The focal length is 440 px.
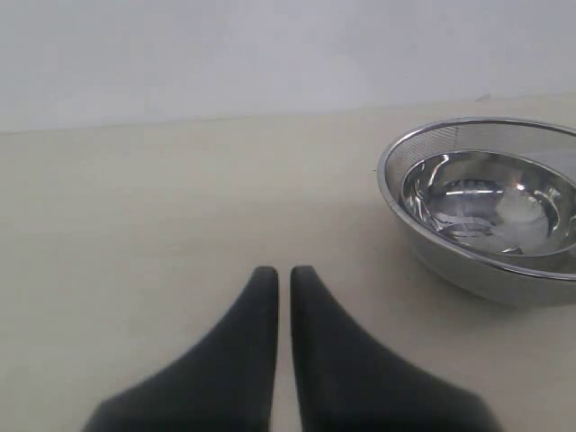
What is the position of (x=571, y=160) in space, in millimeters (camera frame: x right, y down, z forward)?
(271, -34, 425)

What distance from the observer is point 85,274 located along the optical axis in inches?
15.68

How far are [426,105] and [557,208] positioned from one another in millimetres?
359

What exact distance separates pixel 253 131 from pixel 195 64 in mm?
125

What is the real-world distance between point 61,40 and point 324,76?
367mm

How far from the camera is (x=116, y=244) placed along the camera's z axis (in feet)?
1.423

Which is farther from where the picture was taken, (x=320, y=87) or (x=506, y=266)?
(x=320, y=87)

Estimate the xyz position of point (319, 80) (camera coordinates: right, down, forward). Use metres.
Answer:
(0.050, -0.173, 0.664)

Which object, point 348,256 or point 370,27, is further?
point 370,27

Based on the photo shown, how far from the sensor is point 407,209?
0.357 metres

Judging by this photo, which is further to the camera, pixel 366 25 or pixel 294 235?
pixel 366 25

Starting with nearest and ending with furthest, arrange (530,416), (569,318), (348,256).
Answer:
(530,416)
(569,318)
(348,256)

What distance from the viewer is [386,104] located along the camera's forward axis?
0.696 metres

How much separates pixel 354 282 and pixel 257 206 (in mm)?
151

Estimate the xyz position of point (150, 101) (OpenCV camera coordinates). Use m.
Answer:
(-0.203, -0.143, 0.667)

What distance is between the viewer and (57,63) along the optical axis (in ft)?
2.056

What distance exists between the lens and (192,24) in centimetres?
60.6

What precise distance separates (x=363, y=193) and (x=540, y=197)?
0.567 feet

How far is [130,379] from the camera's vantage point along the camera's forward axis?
0.305 meters

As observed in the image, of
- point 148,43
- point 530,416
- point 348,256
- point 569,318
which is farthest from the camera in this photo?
point 148,43

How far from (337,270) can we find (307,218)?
84mm

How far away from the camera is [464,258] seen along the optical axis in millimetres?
304

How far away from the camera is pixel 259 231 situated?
443 millimetres
